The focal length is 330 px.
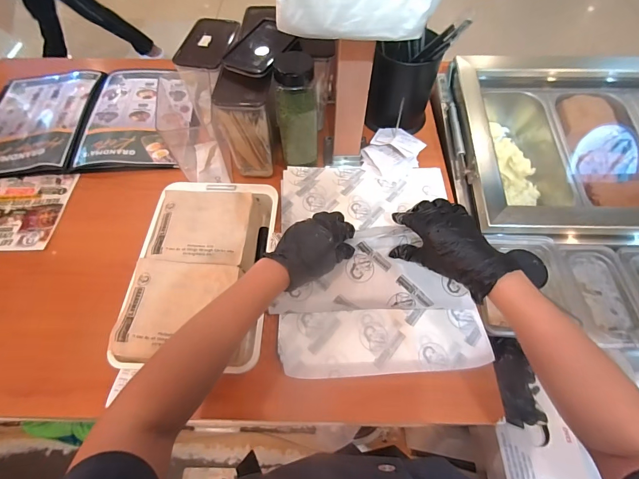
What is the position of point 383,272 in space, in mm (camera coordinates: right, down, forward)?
(92, 47, 488)

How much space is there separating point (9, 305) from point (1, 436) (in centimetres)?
106.1

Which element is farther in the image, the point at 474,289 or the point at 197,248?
the point at 197,248

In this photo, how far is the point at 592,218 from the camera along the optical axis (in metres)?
0.585

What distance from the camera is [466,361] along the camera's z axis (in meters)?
0.478

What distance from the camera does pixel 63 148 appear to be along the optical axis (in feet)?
2.157

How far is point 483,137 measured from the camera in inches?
24.51

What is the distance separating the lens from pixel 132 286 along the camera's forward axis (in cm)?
46.3

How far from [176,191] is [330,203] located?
262 millimetres

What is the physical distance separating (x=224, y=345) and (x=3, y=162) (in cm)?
66.2

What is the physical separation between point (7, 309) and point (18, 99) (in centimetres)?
53.0

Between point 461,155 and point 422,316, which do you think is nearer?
point 422,316

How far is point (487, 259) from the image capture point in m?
0.386

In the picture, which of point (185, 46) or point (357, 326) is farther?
point (185, 46)

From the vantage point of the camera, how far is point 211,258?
48.6 centimetres

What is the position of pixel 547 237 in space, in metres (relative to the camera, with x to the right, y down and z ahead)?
(0.396, -0.005, 0.586)

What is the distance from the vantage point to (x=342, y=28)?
1.203ft

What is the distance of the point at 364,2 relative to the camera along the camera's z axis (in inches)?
13.84

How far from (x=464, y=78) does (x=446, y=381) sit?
22.85 inches

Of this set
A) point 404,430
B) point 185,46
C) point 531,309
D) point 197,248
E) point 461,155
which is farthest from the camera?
point 404,430

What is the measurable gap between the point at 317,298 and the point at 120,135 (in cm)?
54.1

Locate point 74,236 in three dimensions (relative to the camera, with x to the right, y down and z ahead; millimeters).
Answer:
(-431, -6, 584)

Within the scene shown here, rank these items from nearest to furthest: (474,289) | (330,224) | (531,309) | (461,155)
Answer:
(531,309), (474,289), (330,224), (461,155)
